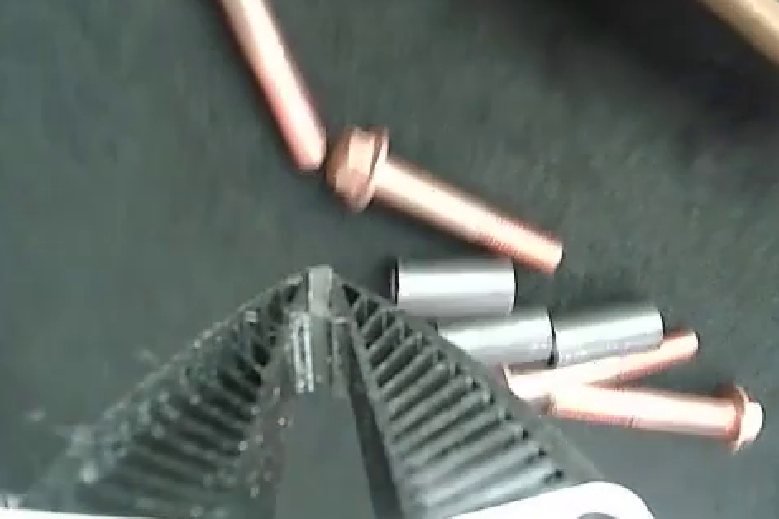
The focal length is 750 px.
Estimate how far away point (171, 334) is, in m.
0.198
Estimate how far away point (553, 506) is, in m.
0.081
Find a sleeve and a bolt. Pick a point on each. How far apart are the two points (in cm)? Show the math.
Sleeve: pixel (454, 288), depth ~ 19.9 cm
Bolt: pixel (442, 205), depth ~ 19.0 cm
Offset across the image ~ 2.2 cm
Depth offset = 19.9 - 19.0 = 0.9 cm
Distance = sqrt(offset across the image**2 + depth offset**2) = sqrt(2.2**2 + 0.9**2) = 2.4 cm
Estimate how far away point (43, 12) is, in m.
0.158
